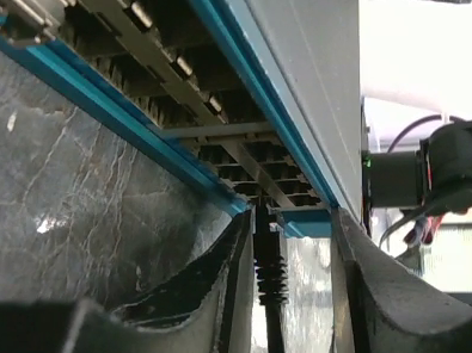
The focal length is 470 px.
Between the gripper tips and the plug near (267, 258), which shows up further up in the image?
the gripper tips
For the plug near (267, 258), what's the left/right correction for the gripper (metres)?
0.008m left
